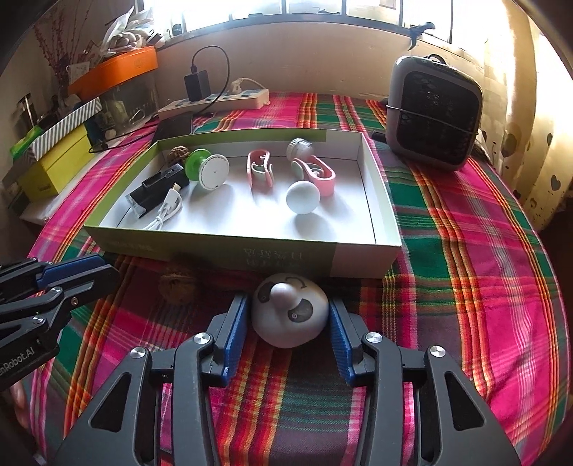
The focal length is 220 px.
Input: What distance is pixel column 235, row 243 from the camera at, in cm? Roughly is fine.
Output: It's about 12 cm away.
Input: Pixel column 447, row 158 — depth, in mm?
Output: That's 197 mm.
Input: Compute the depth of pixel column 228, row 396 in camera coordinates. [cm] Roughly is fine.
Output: Roughly 9 cm.
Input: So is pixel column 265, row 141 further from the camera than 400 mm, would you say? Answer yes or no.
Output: No.
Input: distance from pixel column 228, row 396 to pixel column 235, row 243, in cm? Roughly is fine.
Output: It comes to 9 cm.
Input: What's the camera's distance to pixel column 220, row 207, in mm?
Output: 182 mm, roughly.
